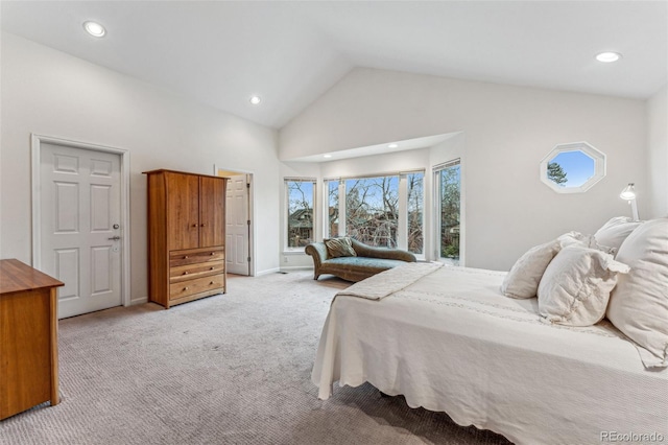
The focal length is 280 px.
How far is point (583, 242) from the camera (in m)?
1.764
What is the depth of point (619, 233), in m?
1.624
